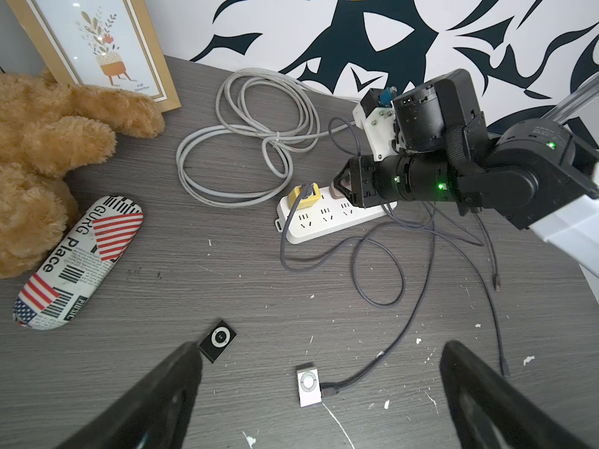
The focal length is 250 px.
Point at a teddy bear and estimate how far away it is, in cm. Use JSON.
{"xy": [27, 135], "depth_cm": 27.8}
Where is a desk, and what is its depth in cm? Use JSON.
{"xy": [222, 279], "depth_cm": 36.6}
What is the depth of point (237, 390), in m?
0.32
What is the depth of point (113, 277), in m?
0.33
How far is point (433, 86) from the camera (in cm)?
22.2
